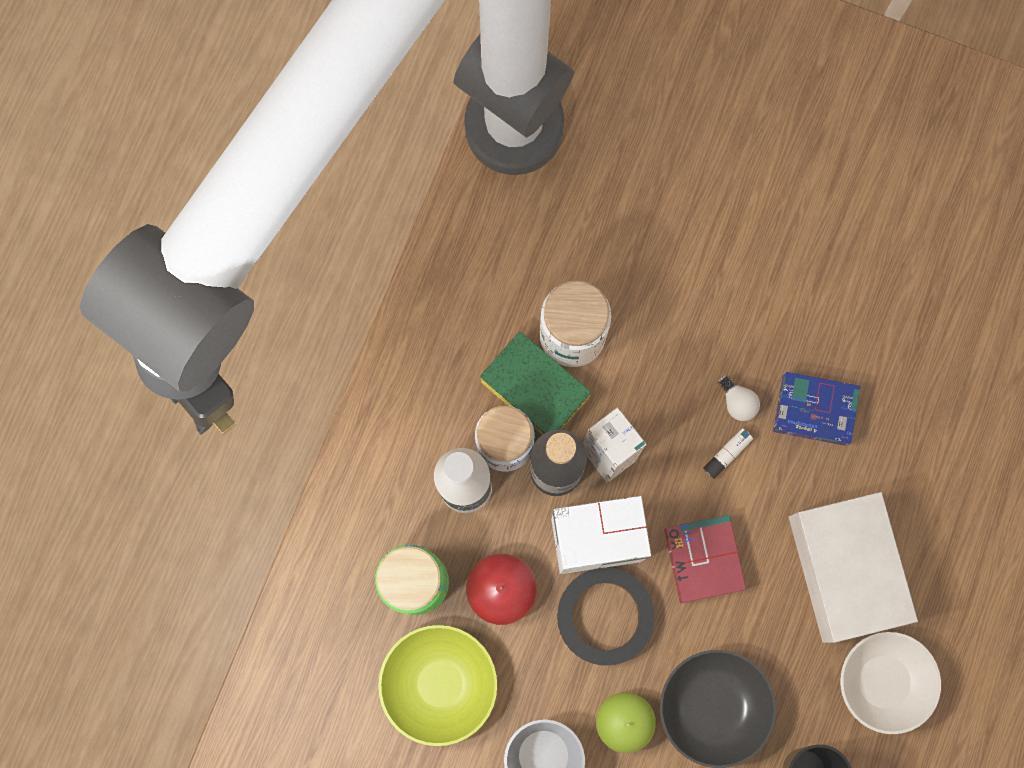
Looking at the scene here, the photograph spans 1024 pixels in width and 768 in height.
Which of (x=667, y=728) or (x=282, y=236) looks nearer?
(x=667, y=728)

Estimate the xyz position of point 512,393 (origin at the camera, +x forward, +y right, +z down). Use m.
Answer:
(1.821, 0.001, 0.011)

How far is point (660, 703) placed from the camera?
1765 millimetres

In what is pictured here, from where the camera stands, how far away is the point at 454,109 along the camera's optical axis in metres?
2.656

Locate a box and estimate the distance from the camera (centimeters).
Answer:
(600, 535), 168.0 centimeters

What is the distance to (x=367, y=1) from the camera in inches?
46.51

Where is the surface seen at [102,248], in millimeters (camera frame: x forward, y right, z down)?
(2623, -673, -223)

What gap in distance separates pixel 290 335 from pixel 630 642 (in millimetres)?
1015

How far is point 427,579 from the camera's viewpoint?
1.680m

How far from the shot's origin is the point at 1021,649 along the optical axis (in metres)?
1.812

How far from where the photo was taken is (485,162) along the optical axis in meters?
1.885

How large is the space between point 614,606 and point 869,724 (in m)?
0.310

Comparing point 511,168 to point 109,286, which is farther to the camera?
point 511,168

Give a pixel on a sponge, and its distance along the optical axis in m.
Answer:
[535,385], 1.823 m

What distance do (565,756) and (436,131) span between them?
1.214m

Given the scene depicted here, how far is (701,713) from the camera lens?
70.84 inches

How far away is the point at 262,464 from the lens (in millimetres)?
2566

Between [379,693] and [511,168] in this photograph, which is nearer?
[379,693]

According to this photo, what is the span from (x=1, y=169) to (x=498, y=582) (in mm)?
1347
